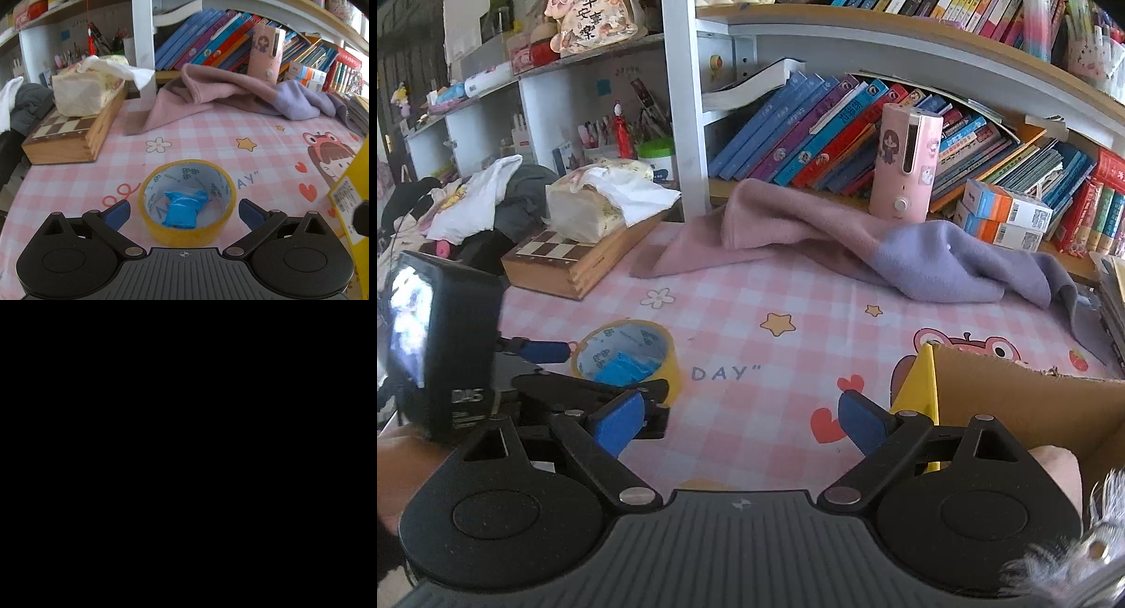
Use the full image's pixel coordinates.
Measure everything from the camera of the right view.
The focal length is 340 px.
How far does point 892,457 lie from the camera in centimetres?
6.8

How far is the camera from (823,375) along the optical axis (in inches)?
12.16

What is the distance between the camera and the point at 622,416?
0.359 ft

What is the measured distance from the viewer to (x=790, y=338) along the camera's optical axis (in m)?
0.34

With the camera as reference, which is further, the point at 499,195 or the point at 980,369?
the point at 499,195

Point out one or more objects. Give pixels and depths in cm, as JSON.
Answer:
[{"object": "pink checked tablecloth", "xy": [752, 304], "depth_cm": 38.6}]

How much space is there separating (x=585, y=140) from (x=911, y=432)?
81.1cm

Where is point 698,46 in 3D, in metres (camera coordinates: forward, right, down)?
(0.422, -0.060, -0.407)

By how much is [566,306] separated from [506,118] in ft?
3.03

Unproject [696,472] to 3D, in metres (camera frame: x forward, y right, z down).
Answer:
(0.242, -0.031, 0.120)

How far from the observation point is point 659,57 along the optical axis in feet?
2.08

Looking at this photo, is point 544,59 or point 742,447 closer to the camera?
point 742,447

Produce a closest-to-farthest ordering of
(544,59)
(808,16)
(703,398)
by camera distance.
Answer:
1. (703,398)
2. (808,16)
3. (544,59)

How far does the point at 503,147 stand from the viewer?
0.77 metres

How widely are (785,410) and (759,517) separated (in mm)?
240

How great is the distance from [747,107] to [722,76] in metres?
0.11

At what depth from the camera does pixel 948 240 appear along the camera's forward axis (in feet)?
1.19

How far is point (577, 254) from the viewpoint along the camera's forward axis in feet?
1.29
